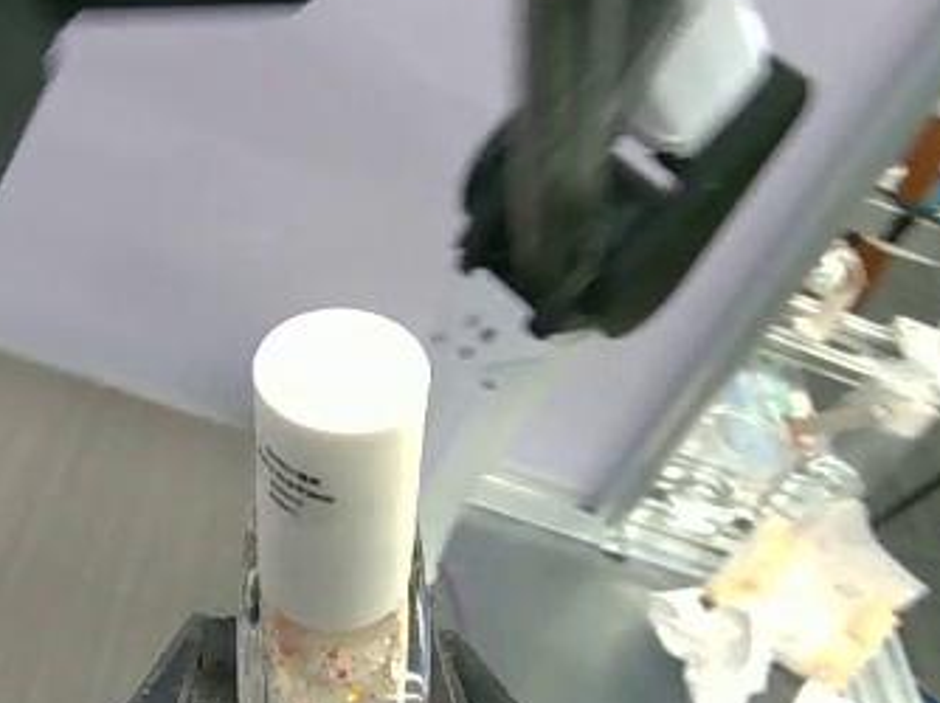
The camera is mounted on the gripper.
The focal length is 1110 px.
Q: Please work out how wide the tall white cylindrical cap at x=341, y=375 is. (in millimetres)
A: 15 millimetres.
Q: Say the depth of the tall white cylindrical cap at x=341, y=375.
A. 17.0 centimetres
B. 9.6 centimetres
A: B
